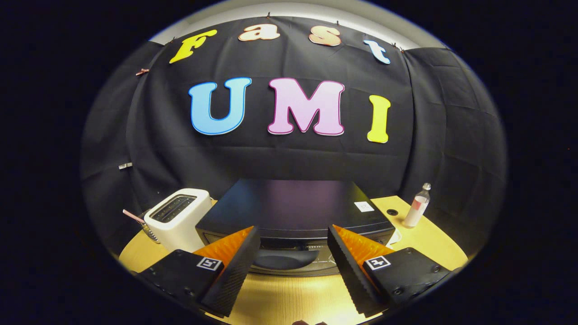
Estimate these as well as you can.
Input: Range to pixel (235, 104) (cm)? Tell me briefly.
Output: Close to 56.6 cm.
Input: Okay, pixel (297, 205) versus pixel (213, 192): which one's closer to the camera? Tell me briefly.
Output: Pixel (297, 205) is nearer the lens.
Input: Tell me how far into the scene pixel (210, 237) sits, measured from the camera. I need it in cm. Tell me briefly.
Output: I'd estimate 17.9 cm.
Input: Find out if pixel (314, 246) is farther than 10 cm from the camera
Output: yes
Input: Please compute the straight-line distance between pixel (314, 246) and pixel (213, 192). I need it in cm. Tell me briefly.
Output: 64.8 cm or so.
Input: what depth is pixel (376, 151) at
I need it in cm. Tell me briefly.
Output: The depth is 73.1 cm.
Input: For this image, is pixel (398, 214) less than 24 cm away from the camera?
Output: no
Input: distance from pixel (235, 104) to pixel (210, 237) (cm)? Tell me briefly.
Output: The distance is about 60.6 cm.
